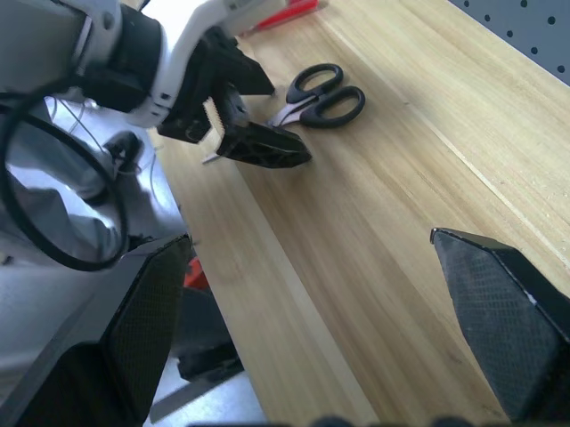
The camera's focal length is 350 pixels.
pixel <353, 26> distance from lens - 29 cm
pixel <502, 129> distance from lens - 22 cm
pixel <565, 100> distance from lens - 23 cm
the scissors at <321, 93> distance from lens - 26 cm
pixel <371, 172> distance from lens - 22 cm
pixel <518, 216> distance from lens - 20 cm
